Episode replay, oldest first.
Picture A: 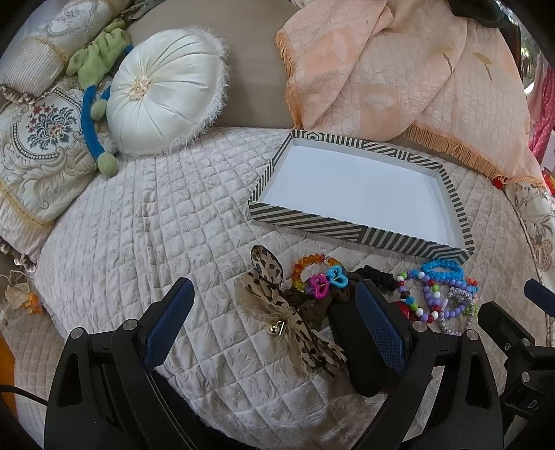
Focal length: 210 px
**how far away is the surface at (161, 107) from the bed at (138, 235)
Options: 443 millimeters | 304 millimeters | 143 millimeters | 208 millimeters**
304 millimeters

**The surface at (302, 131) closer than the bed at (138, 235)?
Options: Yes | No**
No

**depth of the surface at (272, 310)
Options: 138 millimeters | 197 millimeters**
197 millimeters

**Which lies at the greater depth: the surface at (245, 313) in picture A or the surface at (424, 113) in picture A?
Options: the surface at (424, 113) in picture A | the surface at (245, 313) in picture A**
the surface at (424, 113) in picture A

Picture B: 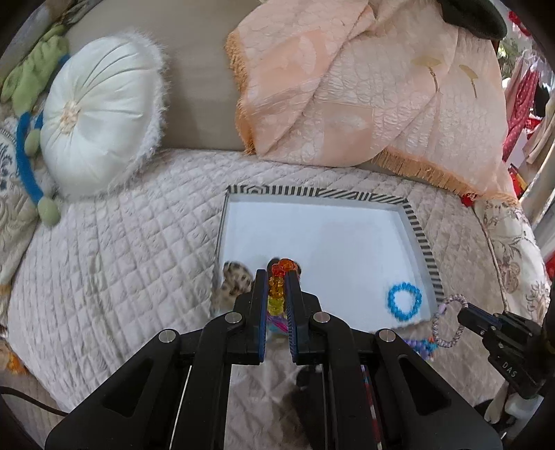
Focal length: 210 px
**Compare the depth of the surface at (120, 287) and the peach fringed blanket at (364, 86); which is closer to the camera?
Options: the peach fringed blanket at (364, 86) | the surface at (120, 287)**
the surface at (120, 287)

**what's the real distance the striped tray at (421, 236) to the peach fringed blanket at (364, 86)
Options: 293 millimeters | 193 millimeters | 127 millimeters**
293 millimeters

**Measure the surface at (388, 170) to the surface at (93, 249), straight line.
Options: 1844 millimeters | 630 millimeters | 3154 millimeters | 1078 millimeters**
630 millimeters

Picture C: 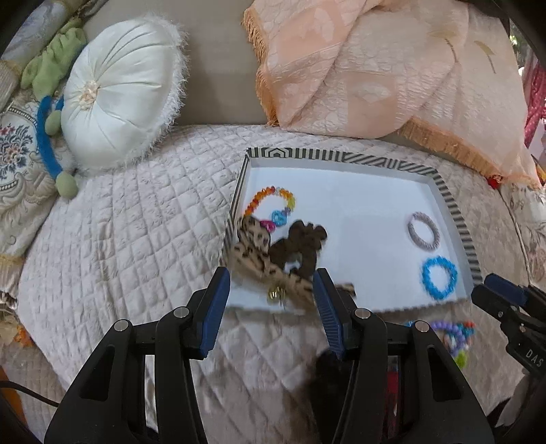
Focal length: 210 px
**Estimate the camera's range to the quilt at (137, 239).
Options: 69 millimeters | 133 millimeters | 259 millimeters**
259 millimeters

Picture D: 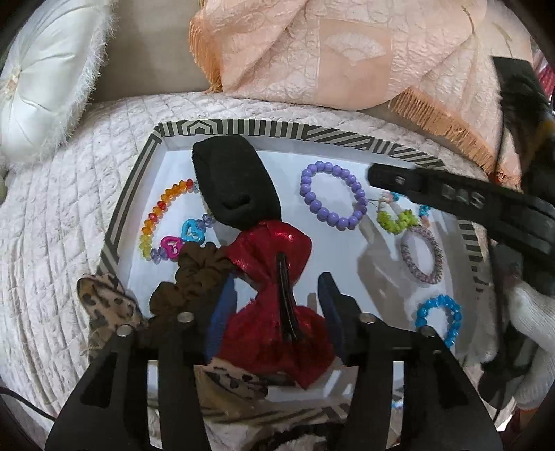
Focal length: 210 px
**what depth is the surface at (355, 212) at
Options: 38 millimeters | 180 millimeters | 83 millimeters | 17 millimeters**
180 millimeters

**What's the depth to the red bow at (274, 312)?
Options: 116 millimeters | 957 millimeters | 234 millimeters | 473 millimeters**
116 millimeters

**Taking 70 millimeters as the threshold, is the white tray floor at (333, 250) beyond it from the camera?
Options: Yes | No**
Yes

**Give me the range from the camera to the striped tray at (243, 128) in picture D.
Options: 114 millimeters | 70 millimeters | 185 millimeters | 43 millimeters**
185 millimeters

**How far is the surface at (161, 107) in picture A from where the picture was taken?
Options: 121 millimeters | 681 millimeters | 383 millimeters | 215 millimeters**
383 millimeters

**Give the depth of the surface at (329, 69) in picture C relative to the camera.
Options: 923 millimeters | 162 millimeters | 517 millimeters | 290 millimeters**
290 millimeters

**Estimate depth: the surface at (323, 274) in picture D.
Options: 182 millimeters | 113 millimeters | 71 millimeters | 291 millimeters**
113 millimeters

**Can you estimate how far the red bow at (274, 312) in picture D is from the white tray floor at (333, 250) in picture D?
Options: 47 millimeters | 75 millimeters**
75 millimeters

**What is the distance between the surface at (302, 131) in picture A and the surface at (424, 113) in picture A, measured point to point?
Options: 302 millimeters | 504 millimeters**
302 millimeters

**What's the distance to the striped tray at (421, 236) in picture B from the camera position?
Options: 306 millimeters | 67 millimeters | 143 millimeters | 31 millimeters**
306 millimeters

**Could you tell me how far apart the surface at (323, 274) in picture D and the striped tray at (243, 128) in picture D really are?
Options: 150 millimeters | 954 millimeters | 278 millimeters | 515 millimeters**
150 millimeters

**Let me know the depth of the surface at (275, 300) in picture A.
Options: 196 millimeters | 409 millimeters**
196 millimeters

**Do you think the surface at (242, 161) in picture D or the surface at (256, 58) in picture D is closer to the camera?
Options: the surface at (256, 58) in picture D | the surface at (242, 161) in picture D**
the surface at (242, 161) in picture D

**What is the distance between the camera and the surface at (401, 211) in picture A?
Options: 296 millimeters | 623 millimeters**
296 millimeters

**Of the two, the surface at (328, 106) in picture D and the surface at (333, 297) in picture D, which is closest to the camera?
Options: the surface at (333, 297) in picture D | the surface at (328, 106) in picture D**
the surface at (333, 297) in picture D

